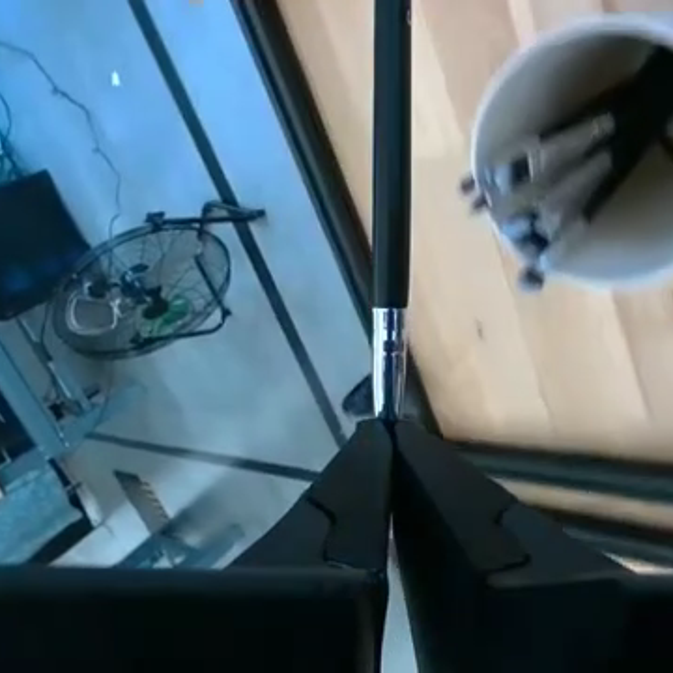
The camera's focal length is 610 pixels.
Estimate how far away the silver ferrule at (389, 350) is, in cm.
10.7
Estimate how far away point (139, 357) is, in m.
2.887
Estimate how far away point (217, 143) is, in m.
1.771
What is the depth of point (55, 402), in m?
2.914
